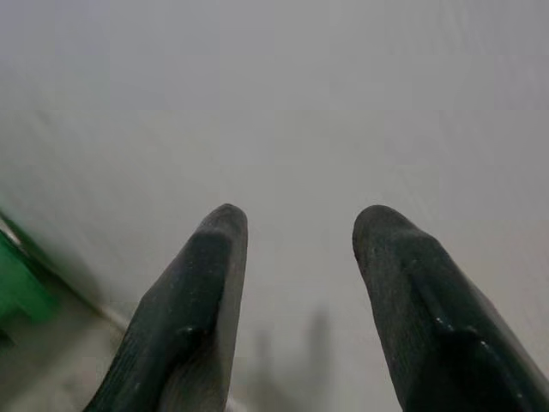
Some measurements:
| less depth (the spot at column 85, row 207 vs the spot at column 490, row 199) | The spot at column 490, row 199. |
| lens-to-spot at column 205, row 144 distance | 0.21m. |
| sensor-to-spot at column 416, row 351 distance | 0.06m. |
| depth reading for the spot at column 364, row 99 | 0.13m. |
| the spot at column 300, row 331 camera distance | 0.28m. |
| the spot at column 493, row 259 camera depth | 0.14m. |
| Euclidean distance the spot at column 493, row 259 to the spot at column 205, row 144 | 0.16m. |
